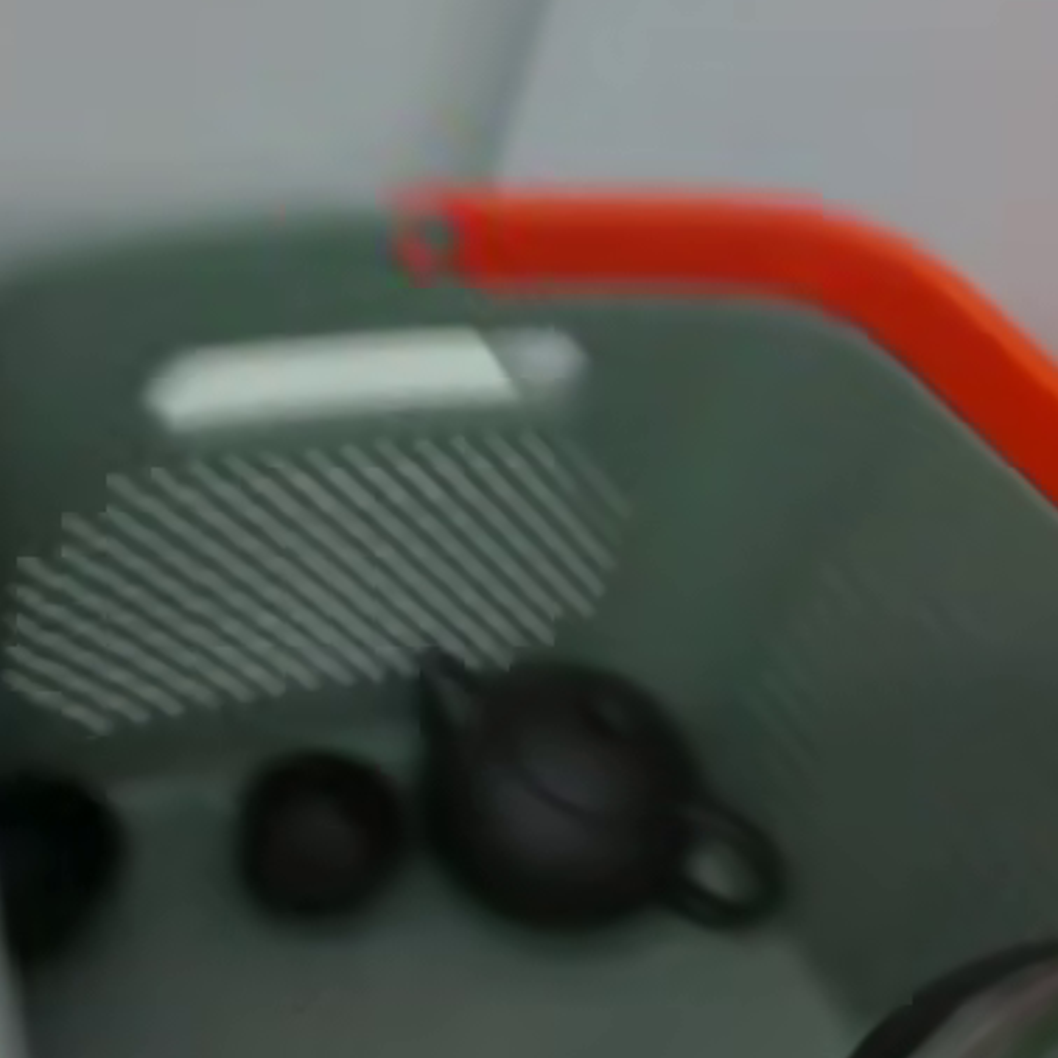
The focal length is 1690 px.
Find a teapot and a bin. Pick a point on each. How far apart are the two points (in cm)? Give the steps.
Teapot: pixel (577, 804), depth ~ 44.8 cm
Bin: pixel (317, 591), depth ~ 45.1 cm
Offset in the image plane ~ 8.9 cm
Depth offset = 45.1 - 44.8 = 0.3 cm
Total distance = sqrt(offset in the image plane**2 + depth offset**2) = sqrt(8.9**2 + 0.3**2) = 8.9 cm
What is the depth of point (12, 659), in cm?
41.6
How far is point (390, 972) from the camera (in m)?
0.444
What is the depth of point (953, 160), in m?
0.473
